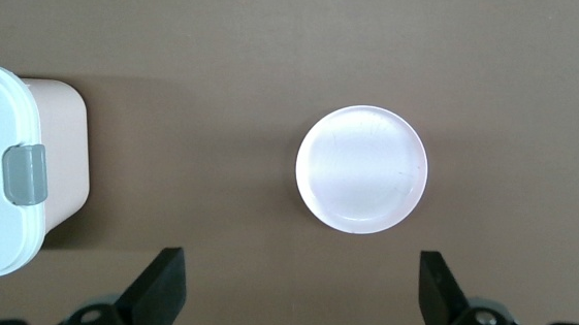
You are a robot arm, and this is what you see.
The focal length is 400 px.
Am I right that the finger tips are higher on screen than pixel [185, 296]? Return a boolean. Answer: True.
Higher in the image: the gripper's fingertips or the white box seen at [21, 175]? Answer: The white box seen at [21, 175] is higher in the image.
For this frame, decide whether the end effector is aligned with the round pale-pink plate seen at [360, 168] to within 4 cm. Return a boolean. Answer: false
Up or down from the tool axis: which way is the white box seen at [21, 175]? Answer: In the gripper frame, the vertical direction toward the white box seen at [21, 175] is down.
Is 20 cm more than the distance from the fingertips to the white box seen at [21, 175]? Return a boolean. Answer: false
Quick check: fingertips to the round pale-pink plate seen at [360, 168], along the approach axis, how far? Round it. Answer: 41 cm or so.
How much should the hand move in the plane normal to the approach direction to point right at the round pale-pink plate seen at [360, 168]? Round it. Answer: It's 5 cm to the right and 7 cm down in the gripper's frame.
